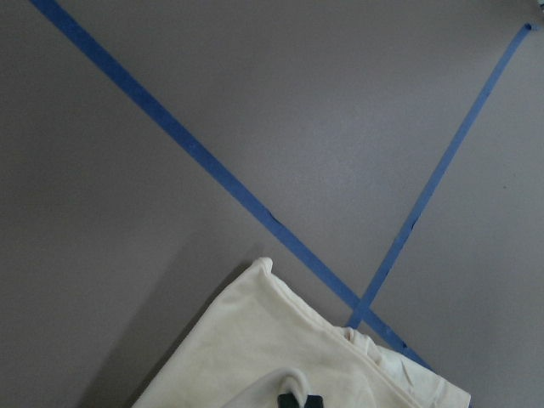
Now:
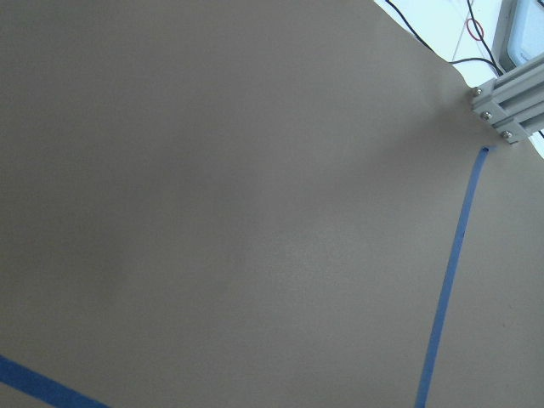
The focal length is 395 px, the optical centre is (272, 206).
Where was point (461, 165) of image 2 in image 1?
[501, 34]
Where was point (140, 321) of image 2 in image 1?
[192, 47]
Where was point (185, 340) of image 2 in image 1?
[227, 78]
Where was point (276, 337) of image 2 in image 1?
[304, 109]
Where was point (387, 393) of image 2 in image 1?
[389, 193]
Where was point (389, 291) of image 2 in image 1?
[410, 114]
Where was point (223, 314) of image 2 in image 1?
[263, 71]
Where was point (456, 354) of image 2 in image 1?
[456, 189]
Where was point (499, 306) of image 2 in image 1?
[504, 169]
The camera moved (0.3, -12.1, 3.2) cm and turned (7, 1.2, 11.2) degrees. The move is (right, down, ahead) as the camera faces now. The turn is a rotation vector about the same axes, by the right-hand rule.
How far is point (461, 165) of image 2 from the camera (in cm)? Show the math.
Same point in image 1: (501, 34)
Lens distortion: small
With the camera's turn undone = (501, 34) rotated by (-7, -1.2, -11.2) degrees = (448, 53)
Disparity in y = 53 − 165 = -112 px
Pixels from centre = 53 − 206 = -153 px
Depth = (focal length × move down − pixels from centre × move ahead) / disparity = (395 × (-12.1) − (-153) × 3.2) / (-112) = (-4779.5 − (-489.6)) / (-112) = -4289.9 / (-112) = 38.3 cm
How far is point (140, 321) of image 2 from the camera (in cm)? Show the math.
Same point in image 1: (192, 47)
Lens distortion: small
With the camera's turn undone = (192, 47) rotated by (-7, -1.2, -11.2) degrees = (163, 118)
Disparity in y = 118 − 321 = -203 px
Pixels from centre = 118 − 206 = -88 px
Depth = (focal length × move down − pixels from centre × move ahead) / disparity = (395 × (-12.1) − (-88) × 3.2) / (-203) = (-4779.5 − (-281.6)) / (-203) = -4497.9 / (-203) = 22.2 cm
